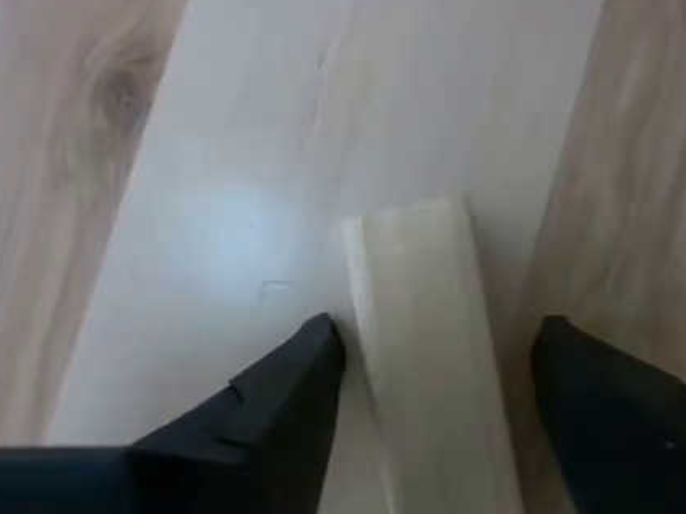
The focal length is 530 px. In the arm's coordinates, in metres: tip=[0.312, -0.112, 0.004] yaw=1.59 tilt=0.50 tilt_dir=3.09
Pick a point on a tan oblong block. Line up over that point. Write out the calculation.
Tan oblong block: at (428, 368)
Where the gripper would land: (433, 344)
Offset right in the image ≈ -0.003 m
Offset up in the image ≈ -0.004 m
Image right, in the arm's axes = (cos(yaw), sin(yaw)) = (cos(1.59), sin(1.59)) = (-0.019, 1.000)
Image up, in the arm's axes = (-sin(yaw), cos(yaw)) = (-1.000, -0.019)
Move = offset right × image right + offset up × image up = -0.003 × (-0.019, 1.000) + (-0.004) × (-1.000, -0.019) = (0.004, -0.003) m
Goal = tip + move = (0.312, -0.112) + (0.004, -0.003) = (0.316, -0.115) m
Distance to move = √(0.004² + (-0.003)²) = 0.005 m
Lined up already (within 0.02 m)? 0.005 < 0.02, so yes
